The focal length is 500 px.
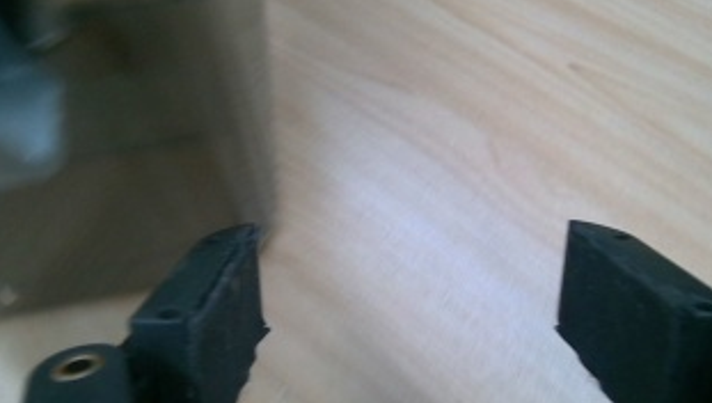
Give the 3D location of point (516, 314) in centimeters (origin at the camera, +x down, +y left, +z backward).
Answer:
(3.6, -5.1, -15.5)

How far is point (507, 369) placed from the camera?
144 millimetres

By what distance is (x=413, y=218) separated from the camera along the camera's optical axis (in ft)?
0.590

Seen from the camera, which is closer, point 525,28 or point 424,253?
point 424,253

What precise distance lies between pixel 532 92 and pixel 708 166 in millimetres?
73

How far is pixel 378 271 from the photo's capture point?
6.64 inches

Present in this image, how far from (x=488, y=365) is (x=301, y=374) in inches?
2.23

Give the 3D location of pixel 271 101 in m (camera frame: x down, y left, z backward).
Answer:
(-0.044, 0.037, -0.223)

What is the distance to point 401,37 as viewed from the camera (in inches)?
9.54

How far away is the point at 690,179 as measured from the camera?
0.180 meters

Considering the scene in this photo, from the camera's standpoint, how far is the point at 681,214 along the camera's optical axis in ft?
0.564

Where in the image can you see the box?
[58, 175]

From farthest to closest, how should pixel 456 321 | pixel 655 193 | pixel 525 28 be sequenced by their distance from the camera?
pixel 525 28
pixel 655 193
pixel 456 321

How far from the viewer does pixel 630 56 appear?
0.222 metres

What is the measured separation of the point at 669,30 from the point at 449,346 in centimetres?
19.0

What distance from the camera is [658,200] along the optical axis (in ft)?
0.577

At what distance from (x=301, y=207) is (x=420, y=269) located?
51 mm

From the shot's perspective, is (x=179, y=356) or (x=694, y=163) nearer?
(x=179, y=356)
